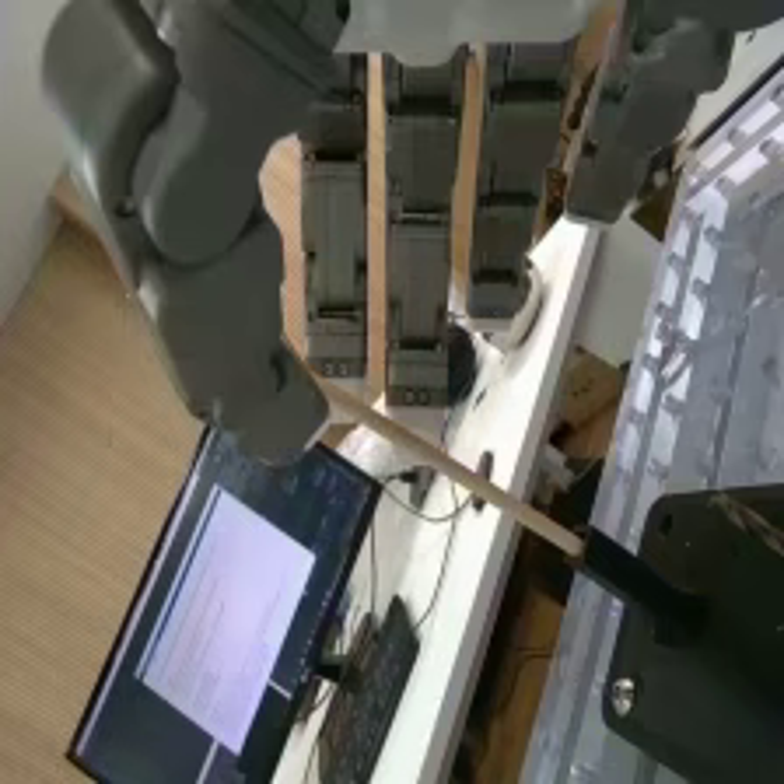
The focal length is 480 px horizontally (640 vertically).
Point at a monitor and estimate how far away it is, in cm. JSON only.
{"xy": [211, 666], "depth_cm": 81.7}
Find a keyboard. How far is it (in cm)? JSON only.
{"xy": [372, 701], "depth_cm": 67.0}
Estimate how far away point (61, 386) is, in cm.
240.4
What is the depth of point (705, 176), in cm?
27.6
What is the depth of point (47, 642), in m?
2.187
